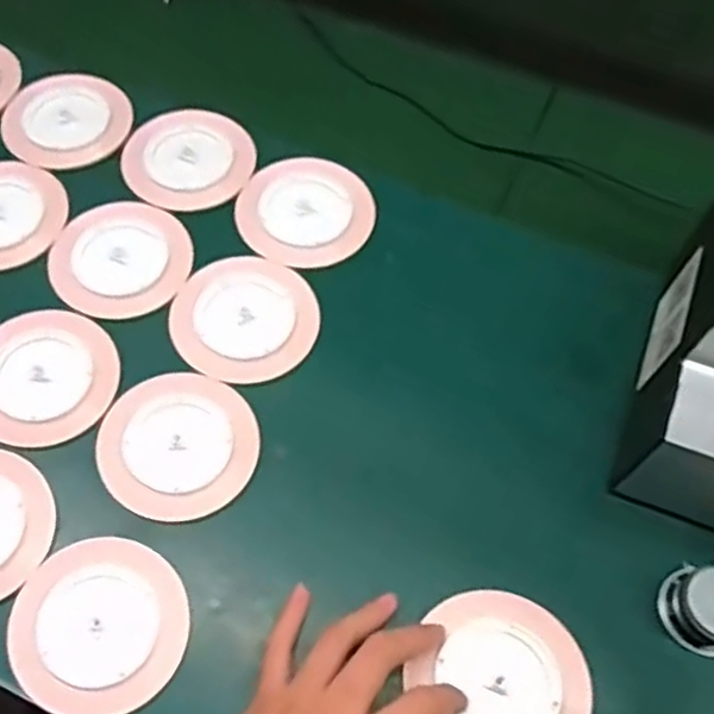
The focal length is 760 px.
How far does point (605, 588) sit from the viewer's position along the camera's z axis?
505mm

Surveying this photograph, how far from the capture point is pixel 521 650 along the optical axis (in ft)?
1.405

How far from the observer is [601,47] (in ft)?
2.407

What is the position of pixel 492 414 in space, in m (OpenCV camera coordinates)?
(0.091, 0.040, 0.526)

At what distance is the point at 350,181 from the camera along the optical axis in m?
0.588

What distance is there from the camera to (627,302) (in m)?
0.549

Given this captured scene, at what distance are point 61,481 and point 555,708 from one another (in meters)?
0.320

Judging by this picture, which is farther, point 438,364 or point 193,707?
point 438,364

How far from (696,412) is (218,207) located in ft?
1.166

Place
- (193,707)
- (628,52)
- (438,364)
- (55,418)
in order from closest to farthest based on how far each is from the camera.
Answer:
(193,707), (55,418), (438,364), (628,52)

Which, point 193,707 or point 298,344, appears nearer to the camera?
point 193,707

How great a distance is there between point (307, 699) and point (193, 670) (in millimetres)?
76

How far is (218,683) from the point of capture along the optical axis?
0.406 m

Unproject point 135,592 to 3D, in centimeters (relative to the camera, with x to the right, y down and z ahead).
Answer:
(-13.0, 13.8, 42.8)

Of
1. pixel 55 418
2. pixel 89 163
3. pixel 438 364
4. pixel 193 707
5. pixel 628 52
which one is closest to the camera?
pixel 193 707

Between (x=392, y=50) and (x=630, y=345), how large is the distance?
354mm

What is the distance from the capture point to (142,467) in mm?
462

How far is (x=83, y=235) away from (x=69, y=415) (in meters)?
0.148

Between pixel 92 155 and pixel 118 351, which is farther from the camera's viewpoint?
pixel 92 155

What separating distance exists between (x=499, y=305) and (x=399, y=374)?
0.089m

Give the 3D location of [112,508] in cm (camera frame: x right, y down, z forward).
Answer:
(-15.2, 9.4, 45.7)

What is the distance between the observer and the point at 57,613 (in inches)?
16.44

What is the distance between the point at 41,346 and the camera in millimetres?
505
